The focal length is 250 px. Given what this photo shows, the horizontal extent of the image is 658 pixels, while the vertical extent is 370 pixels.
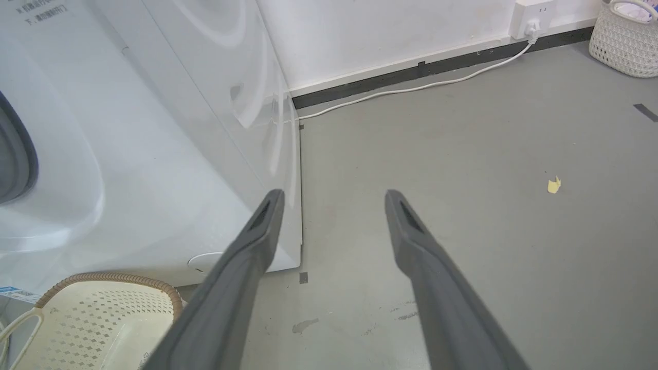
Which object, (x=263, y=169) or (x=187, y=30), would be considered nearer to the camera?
(x=187, y=30)

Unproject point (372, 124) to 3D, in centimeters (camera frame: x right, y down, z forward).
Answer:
(12.6, -15.9, 68.5)

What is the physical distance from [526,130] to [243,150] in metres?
0.615

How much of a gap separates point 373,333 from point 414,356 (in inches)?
2.54

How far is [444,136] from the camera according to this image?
1.975ft

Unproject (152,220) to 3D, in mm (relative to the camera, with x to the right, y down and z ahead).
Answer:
(-208, 45, 299)

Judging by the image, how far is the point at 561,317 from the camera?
1.137 feet

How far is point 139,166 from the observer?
0.231 metres

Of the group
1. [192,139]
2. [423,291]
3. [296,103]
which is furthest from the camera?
[296,103]

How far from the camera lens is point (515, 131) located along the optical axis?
1.851 ft

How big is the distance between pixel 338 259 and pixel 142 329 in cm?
39.6

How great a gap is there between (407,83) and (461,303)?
77.8 centimetres

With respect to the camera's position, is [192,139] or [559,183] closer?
[192,139]

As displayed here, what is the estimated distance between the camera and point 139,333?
463mm

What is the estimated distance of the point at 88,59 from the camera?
0.515ft

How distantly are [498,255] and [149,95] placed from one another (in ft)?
1.698

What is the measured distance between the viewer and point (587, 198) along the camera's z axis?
43.8 cm

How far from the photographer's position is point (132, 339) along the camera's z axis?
458 mm

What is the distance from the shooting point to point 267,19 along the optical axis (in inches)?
23.88

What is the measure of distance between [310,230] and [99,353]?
448mm

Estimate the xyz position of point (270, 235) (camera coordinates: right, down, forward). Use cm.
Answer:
(-2.0, 1.8, 8.7)

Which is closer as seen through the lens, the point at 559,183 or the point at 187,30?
the point at 187,30

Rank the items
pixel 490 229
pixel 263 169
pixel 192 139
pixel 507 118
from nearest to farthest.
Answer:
1. pixel 192 139
2. pixel 263 169
3. pixel 490 229
4. pixel 507 118
